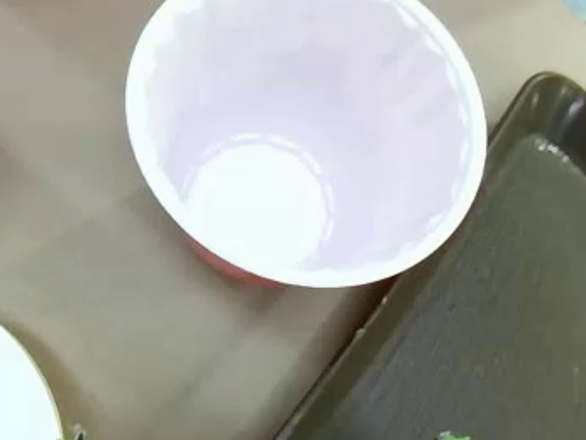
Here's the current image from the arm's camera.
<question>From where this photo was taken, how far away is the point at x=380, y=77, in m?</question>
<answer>roughly 0.199 meters</answer>
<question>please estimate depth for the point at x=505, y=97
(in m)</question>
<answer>roughly 0.300 meters</answer>
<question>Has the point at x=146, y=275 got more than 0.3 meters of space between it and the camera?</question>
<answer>no</answer>
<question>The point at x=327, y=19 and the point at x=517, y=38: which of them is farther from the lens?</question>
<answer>the point at x=517, y=38</answer>
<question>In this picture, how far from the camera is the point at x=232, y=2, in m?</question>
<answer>roughly 0.174 meters</answer>
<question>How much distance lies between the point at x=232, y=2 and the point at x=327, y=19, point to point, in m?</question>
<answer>roughly 0.032 meters</answer>
